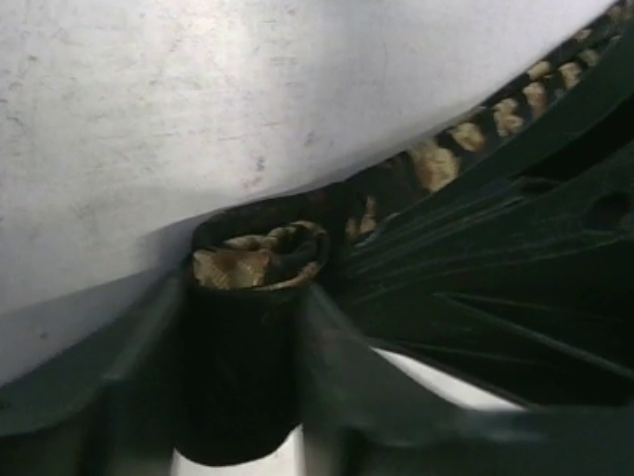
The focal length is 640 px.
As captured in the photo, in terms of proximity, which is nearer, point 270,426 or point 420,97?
point 270,426

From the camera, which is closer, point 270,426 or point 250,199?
point 270,426

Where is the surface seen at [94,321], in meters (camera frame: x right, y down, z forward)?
(-0.048, 0.018, 0.133)

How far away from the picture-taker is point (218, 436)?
132mm

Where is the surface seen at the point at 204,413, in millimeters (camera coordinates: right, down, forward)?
(-24, 37, 132)

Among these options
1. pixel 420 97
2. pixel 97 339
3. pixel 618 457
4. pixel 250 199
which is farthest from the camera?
pixel 420 97

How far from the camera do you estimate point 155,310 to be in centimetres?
11.5

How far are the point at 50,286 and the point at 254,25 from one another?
0.269ft

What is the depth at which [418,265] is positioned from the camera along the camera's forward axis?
148 millimetres

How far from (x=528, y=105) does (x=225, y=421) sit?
234 mm

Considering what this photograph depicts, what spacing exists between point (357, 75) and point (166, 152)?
0.275 feet

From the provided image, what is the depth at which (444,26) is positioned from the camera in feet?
0.818

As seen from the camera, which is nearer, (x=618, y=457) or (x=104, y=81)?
(x=618, y=457)

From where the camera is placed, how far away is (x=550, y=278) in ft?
0.468

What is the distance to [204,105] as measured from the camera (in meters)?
0.149

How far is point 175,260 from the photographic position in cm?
15.0

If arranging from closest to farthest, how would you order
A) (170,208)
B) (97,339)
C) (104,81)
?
(97,339), (104,81), (170,208)

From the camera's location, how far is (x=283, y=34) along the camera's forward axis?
0.168 m

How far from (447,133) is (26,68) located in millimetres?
170

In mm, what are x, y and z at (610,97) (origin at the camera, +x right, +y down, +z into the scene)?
(60, -29, 135)

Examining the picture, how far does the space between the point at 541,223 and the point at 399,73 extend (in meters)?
0.109

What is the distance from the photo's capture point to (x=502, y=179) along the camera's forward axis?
0.147 m

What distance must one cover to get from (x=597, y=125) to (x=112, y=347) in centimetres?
10.6
